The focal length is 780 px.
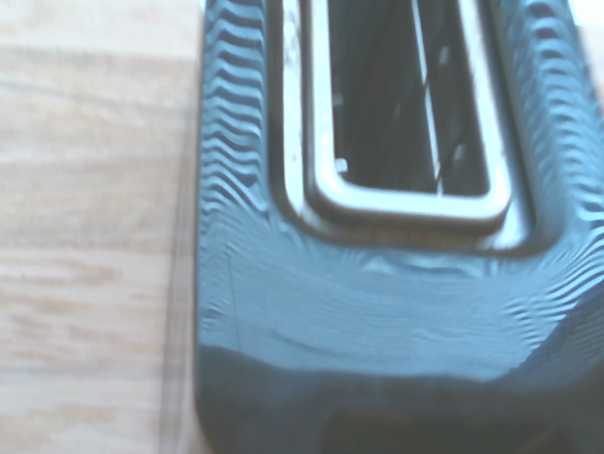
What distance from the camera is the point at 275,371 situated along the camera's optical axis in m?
0.12

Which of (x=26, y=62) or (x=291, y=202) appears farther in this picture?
(x=26, y=62)

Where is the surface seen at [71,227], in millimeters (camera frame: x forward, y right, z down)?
(284, -85, 0)

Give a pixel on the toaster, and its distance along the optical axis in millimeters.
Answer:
[413, 283], 131 millimeters

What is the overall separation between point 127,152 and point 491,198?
0.19 meters

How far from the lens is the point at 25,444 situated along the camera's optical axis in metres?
0.24

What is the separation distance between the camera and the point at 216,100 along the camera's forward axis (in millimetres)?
144

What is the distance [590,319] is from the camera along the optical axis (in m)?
0.13

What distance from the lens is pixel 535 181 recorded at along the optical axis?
14.8 centimetres

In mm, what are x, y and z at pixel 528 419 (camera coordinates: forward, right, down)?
(123, 35, 29)

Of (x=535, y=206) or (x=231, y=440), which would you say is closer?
(x=231, y=440)

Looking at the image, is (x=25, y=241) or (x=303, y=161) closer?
(x=303, y=161)

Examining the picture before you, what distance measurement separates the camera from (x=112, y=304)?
272 millimetres

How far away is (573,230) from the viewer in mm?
142

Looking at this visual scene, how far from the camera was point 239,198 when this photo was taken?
133 mm

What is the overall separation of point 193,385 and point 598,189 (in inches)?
3.30

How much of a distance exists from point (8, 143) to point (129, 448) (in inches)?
4.99

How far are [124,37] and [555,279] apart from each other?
0.25m
